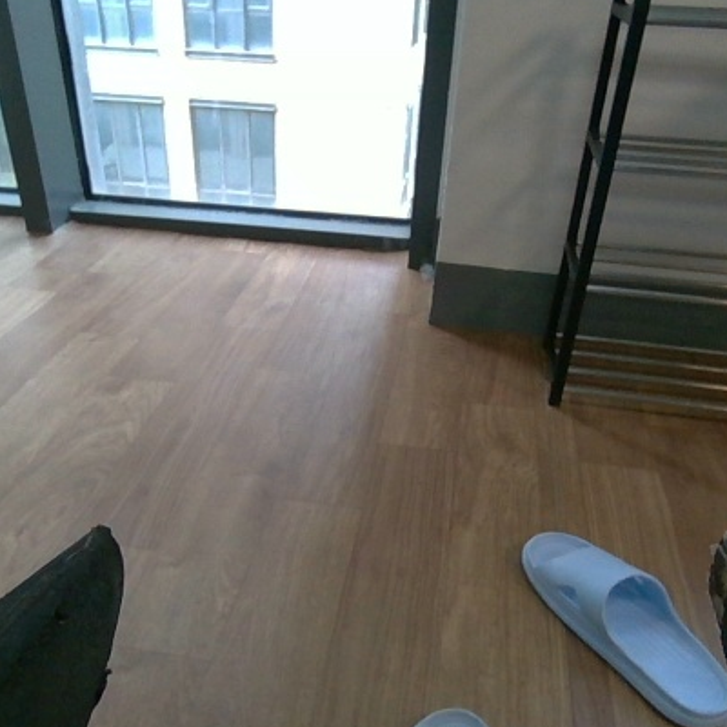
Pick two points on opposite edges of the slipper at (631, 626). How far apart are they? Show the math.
True size: about 9.1 cm
Edge pixels: (603, 657), (666, 590)
Apparent size = sqrt((666 - 603)^2 + (657 - 590)^2) = 92 px
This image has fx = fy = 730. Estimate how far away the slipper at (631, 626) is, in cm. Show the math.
Distance = focal length * true size / apparent size = 730 * 9.1 / 92 = 72.2 cm
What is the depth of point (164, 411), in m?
1.040
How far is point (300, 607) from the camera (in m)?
0.746
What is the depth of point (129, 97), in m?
1.705
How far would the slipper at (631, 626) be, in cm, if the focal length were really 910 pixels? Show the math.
Distance = focal length * true size / apparent size = 910 * 9.1 / 92 = 90.0 cm
